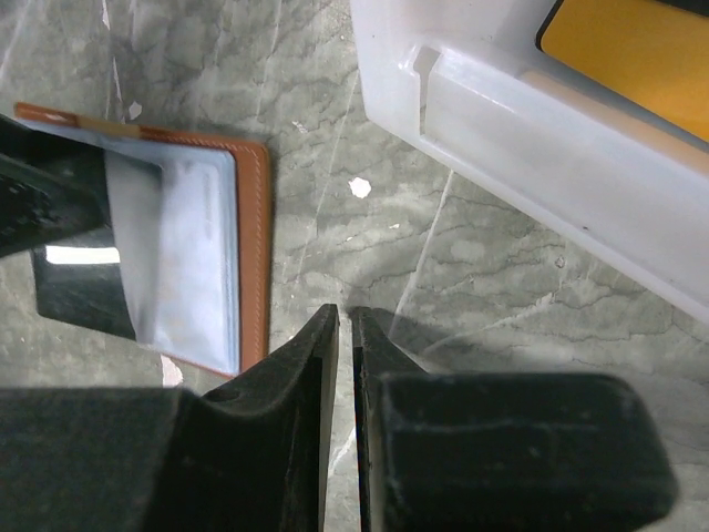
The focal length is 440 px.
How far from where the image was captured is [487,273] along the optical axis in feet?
0.419

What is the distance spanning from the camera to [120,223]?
6.98 inches

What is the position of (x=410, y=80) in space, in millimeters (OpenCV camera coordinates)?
(9, -33, 78)

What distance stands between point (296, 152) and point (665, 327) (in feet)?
0.395

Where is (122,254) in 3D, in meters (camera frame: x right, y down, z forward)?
(-0.101, -0.004, 0.181)

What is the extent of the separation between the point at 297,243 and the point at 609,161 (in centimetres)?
11.1

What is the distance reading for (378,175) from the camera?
5.40 inches

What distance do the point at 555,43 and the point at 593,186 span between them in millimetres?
45

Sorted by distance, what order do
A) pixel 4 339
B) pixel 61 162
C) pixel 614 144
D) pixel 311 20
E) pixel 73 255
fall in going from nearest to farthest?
pixel 614 144 → pixel 311 20 → pixel 61 162 → pixel 73 255 → pixel 4 339

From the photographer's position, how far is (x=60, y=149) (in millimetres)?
166

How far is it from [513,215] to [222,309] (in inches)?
4.55

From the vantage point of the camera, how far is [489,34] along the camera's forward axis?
11.2 cm

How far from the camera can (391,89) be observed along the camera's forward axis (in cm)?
8.3

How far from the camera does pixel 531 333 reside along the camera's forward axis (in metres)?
0.126

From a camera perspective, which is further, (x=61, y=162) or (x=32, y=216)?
(x=61, y=162)

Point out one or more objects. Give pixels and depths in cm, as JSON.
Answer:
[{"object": "white tray", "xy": [499, 123], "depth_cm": 7.6}, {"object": "orange credit card", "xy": [632, 57], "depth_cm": 9.3}]

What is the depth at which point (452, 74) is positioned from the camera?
2.97 inches

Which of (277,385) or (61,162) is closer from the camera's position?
(277,385)
